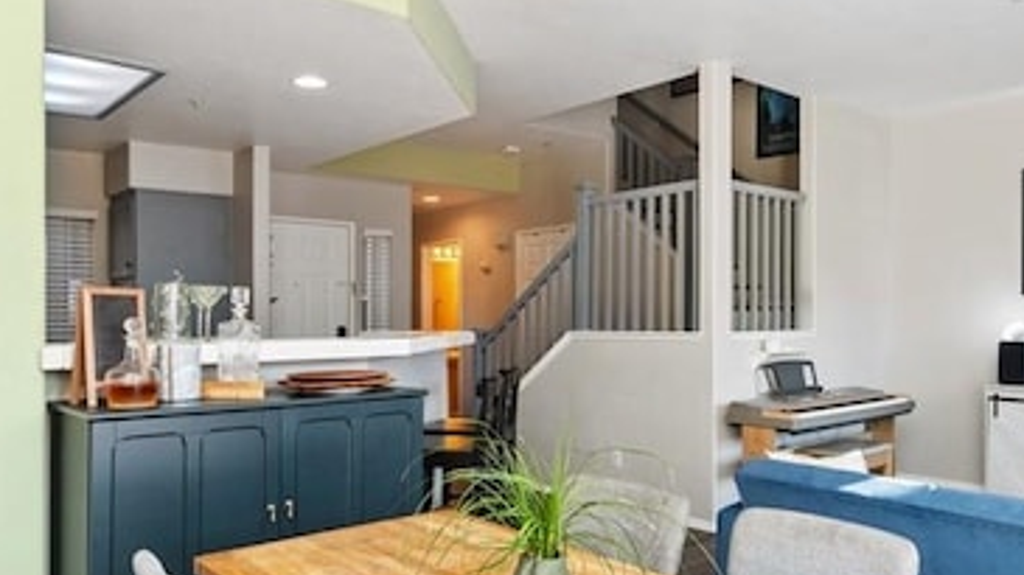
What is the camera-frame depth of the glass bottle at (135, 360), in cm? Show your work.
Edge pixels: (126, 317), (135, 409)
Real size across the view ≈ 27.3 cm
Size in pixels = √((135 - 126)² + (409 - 317)²) = 92 px
Focal length ≈ 850 px
Distance = focal length · real size / size in pixels = 850 · 27.3 / 92 = 252.2 cm
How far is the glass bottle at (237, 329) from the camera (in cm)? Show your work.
Edge pixels: (237, 286), (237, 383)
Real size across the view ≈ 32.0 cm
Size in pixels = 383 - 286 = 97 px
Distance = focal length · real size / size in pixels = 850 · 32.0 / 97 = 280.4 cm
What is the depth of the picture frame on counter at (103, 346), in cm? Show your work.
Edge pixels: (103, 285), (95, 407)
Real size across the view ≈ 36.8 cm
Size in pixels = √((103 - 95)² + (407 - 285)²) = 122 px
Distance = focal length · real size / size in pixels = 850 · 36.8 / 122 = 256.4 cm
